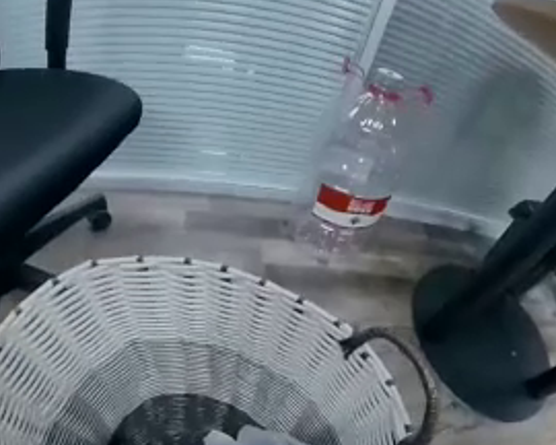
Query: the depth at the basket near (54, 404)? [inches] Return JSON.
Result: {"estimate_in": 10.3}
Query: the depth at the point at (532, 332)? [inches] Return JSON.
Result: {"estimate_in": 32.8}
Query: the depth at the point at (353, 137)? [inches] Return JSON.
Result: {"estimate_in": 29.5}
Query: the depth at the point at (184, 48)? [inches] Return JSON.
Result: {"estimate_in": 30.7}
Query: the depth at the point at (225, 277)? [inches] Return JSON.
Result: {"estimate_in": 12.0}
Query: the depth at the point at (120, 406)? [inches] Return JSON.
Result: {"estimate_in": 14.9}
